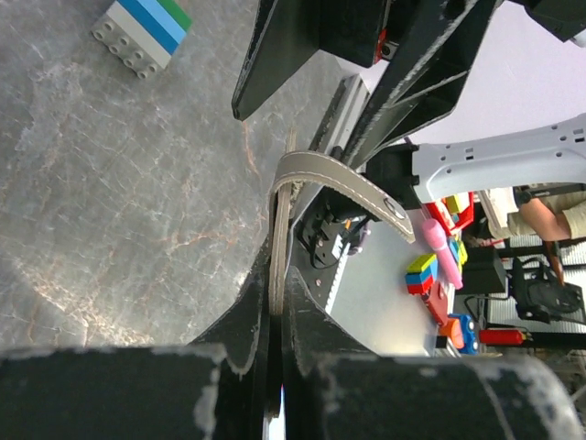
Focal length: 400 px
<question>Distance from camera to the spot at column 418, row 176: does it exceed 30 inches?</question>
<answer>no</answer>
<question>Estimate how far from the lens the spot at column 581, row 148 is. No need to be exact. Say it as you would aloud.</question>
<answer>sixteen inches</answer>
<question>How far off is the spot at column 304, row 55 from whoever took this picture? No need to be exact. Say it as you would aloud.</question>
<answer>nine inches</answer>
<question>Which is farther away in this picture, the spot at column 572, row 106 or the spot at column 217, row 334?</question>
<answer>the spot at column 572, row 106</answer>
<question>Depth to the spot at column 399, row 269, please. No need to be exact. Say it as you would aloud.</question>
<answer>thirty-one inches</answer>
